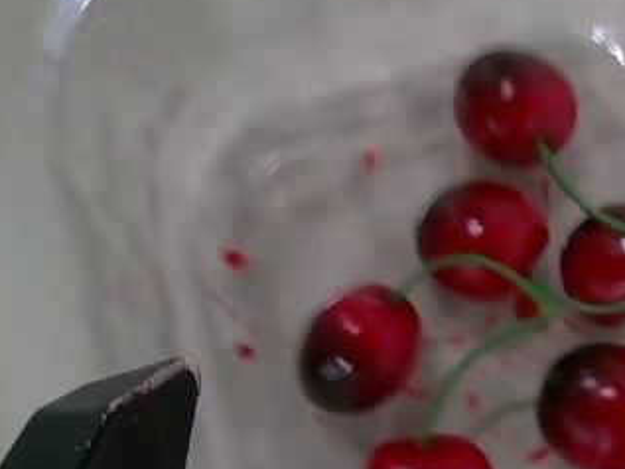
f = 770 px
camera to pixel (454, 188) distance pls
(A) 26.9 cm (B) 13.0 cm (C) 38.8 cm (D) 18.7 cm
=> D
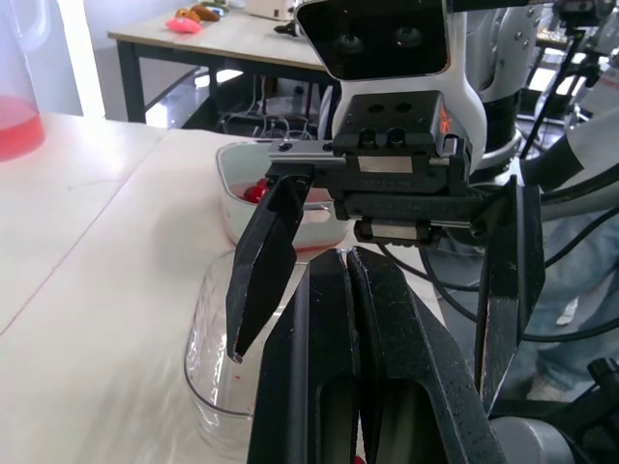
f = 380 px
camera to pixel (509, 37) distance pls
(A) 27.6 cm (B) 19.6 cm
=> B
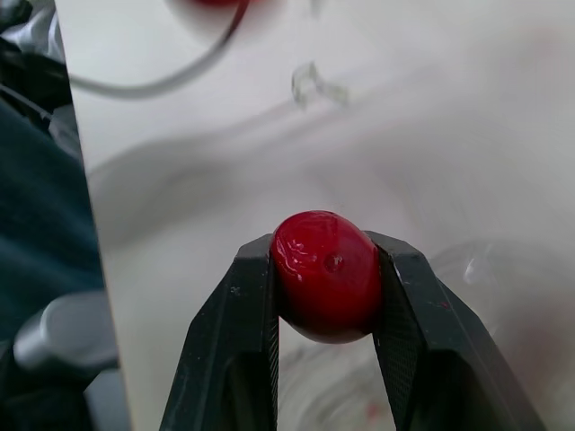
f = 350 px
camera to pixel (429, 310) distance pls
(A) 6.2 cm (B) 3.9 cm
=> A
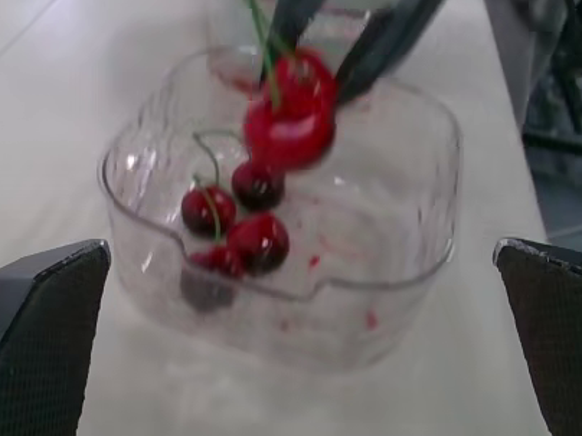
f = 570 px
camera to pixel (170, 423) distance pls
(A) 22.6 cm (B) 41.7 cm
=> A
